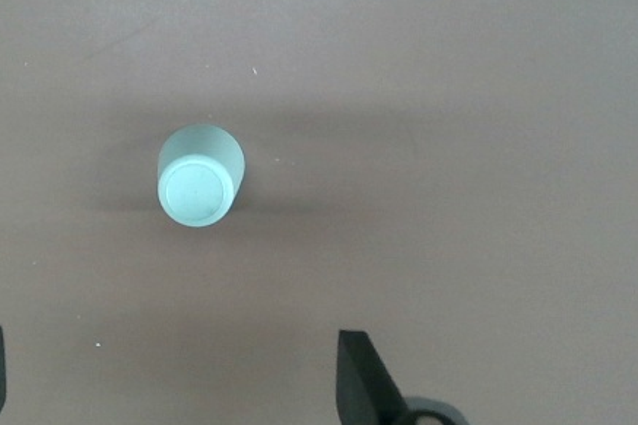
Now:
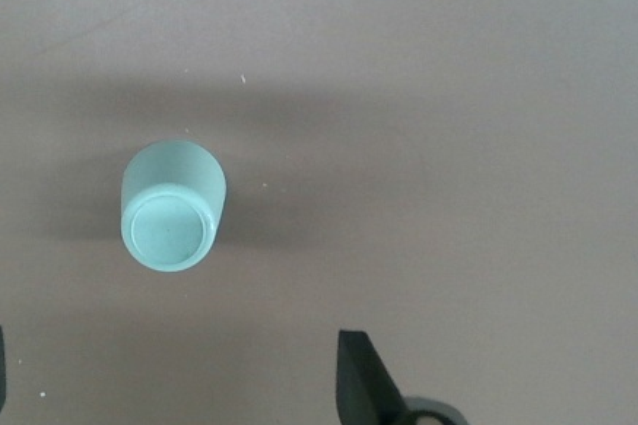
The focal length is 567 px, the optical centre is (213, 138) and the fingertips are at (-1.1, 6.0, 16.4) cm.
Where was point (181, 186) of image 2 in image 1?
[206, 156]
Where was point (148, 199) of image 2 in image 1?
[178, 167]
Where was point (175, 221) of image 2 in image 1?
[200, 184]
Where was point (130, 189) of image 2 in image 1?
[164, 161]
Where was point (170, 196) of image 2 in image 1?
[196, 164]
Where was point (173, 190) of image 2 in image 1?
[198, 159]
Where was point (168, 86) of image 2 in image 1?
[194, 81]
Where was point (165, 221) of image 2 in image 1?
[193, 184]
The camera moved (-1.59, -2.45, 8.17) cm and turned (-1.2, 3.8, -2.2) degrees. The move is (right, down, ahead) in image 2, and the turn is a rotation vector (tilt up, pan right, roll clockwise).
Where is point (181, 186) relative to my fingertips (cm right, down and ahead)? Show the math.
Same point in image 1: (206, 156)
Lens distortion: small
Corrected for the turn = (206, 156) rotated by (1.2, -3.8, 2.2) degrees = (168, 143)
Shift in y = 143 - 186 = -43 px
Pixels from centre = 143 - 138 = 5 px
Depth = (focal length * move down - pixels from centre * move ahead) / shift = (567 * (-2.45) - 5 * 8.17) / (-43) = (-1389.15 - 40.85) / (-43) = -1430 / (-43) = 33.3 cm
Right of the camera = (x - centre x) * depth / focal length = (181 - 213) * 33.3 / 567 = -1.9 cm
Down from the camera = (y - centre y) * depth / focal length = (186 - 138) * 33.3 / 567 = 2.8 cm
From the fingertips = (right, down, depth) - fingertips = (-1.9, 2.8, 33.3) - (-1.1, 6.0, 16.4) = (-0.8, -3.2, 16.9) cm
Would closing now pinch that exact spot? no
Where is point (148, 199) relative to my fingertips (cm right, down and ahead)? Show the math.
Same point in image 1: (178, 167)
Lens distortion: small
Corrected for the turn = (178, 167) rotated by (1.2, -3.8, 2.2) degrees = (139, 153)
Shift in y = 153 - 199 = -46 px
Pixels from centre = 153 - 138 = 15 px
Depth = (focal length * move down - pixels from centre * move ahead) / shift = (567 * (-2.45) - 15 * 8.17) / (-46) = (-1389.15 - 122.55) / (-46) = -1511.7 / (-46) = 32.9 cm
Right of the camera = (x - centre x) * depth / focal length = (148 - 213) * 32.9 / 567 = -3.8 cm
Down from the camera = (y - centre y) * depth / focal length = (199 - 138) * 32.9 / 567 = 3.5 cm
From the fingertips = (right, down, depth) - fingertips = (-3.8, 3.5, 32.9) - (-1.1, 6.0, 16.4) = (-2.7, -2.5, 16.5) cm
Would closing now pinch that exact spot? no
